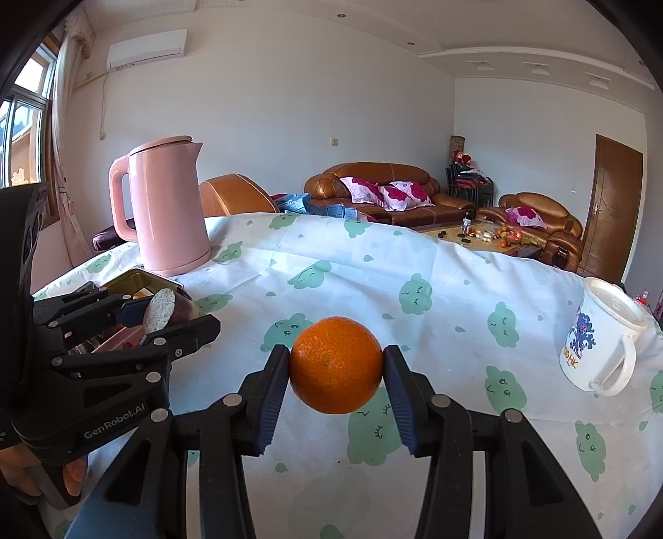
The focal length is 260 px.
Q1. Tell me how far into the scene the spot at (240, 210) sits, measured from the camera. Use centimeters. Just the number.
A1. 120.5

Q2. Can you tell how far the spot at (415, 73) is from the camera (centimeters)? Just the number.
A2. 270.3

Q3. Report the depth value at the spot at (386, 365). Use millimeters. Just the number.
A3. 108

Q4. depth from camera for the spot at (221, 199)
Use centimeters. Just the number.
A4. 121.9

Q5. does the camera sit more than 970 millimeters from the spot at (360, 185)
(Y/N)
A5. Y

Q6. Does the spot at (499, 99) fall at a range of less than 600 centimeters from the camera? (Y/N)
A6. Y

